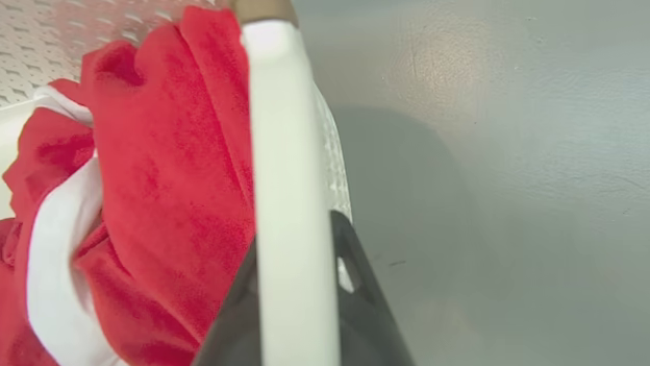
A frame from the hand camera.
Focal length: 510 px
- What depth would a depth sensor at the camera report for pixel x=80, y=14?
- The camera is 7.1 inches from pixel x=80, y=14.
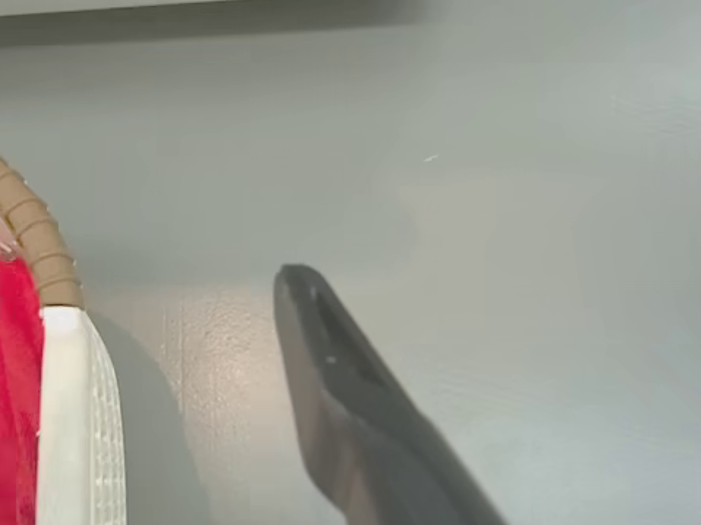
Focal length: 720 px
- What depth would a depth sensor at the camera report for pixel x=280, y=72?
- The camera is 12.9 inches from pixel x=280, y=72.
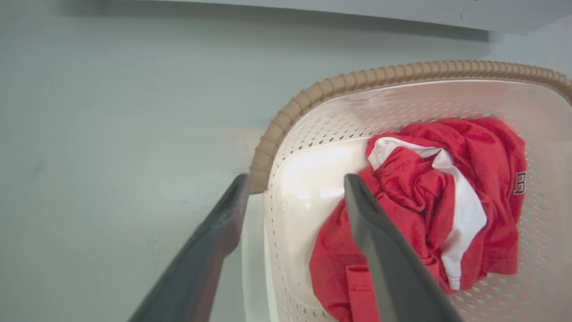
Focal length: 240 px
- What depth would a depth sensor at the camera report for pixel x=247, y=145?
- The camera is 10.1 inches from pixel x=247, y=145.
